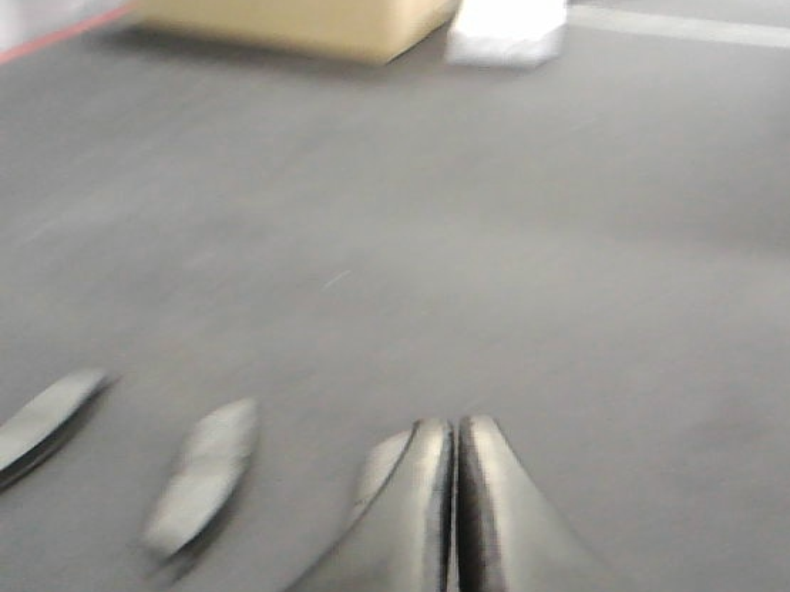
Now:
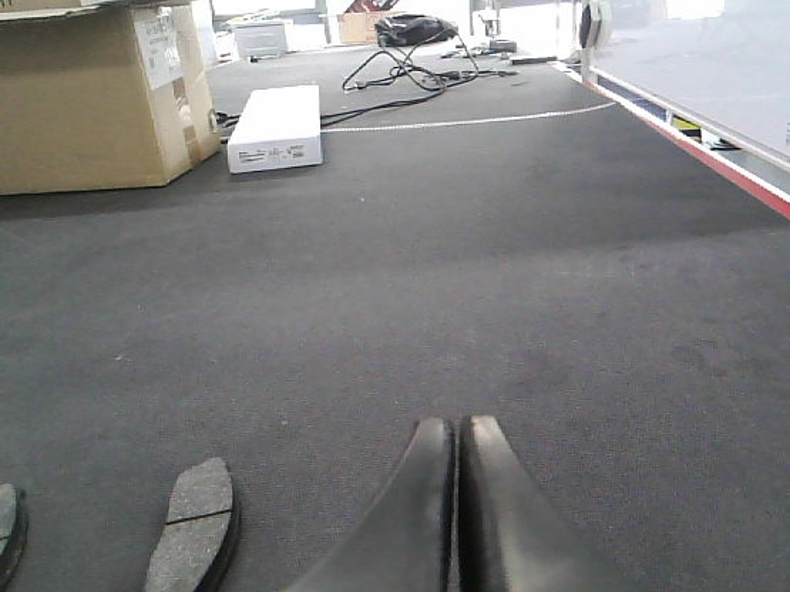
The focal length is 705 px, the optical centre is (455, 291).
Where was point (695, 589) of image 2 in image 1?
out of view
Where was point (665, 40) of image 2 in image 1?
out of view
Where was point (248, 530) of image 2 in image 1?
hidden
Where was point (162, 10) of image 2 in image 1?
out of view
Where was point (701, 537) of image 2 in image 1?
out of view
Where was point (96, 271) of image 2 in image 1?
[321, 162]
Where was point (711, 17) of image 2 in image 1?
out of view
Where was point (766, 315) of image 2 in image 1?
out of view
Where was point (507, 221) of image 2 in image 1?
[737, 195]
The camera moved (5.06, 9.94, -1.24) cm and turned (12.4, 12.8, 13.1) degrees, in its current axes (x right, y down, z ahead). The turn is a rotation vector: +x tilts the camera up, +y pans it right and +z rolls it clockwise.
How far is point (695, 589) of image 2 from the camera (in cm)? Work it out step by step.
In image 1: out of view, so can't triangulate
Estimated depth ≈ 32.4 cm
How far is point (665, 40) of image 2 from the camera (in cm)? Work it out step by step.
In image 1: out of view, so can't triangulate
Estimated depth ≈ 131.3 cm
